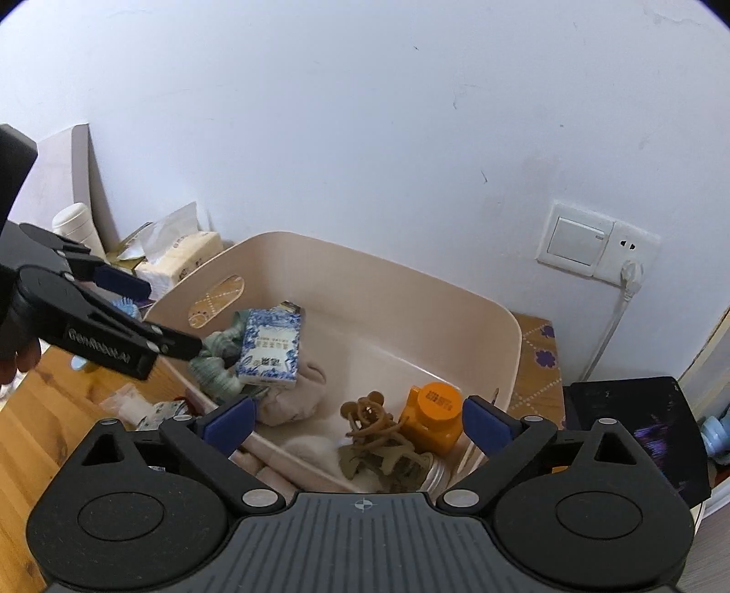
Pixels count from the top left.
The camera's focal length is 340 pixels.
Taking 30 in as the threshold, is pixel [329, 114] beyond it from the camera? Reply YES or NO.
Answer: NO
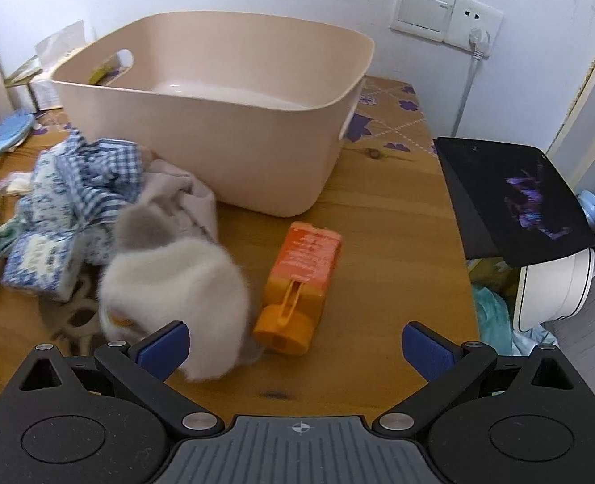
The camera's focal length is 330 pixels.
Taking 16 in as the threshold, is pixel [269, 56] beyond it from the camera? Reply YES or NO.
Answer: NO
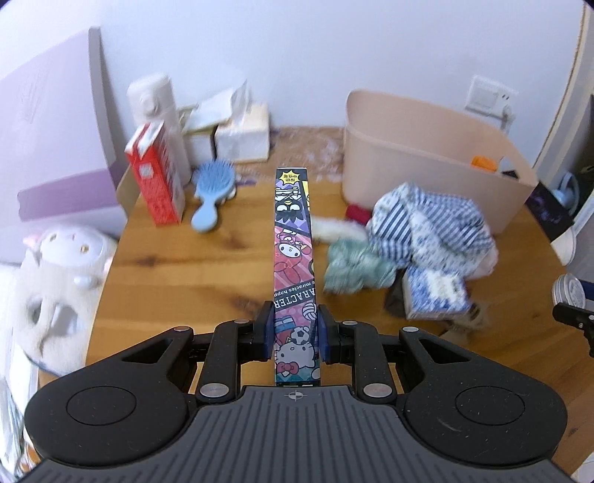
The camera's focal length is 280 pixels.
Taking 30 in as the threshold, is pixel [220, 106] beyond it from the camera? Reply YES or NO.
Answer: NO
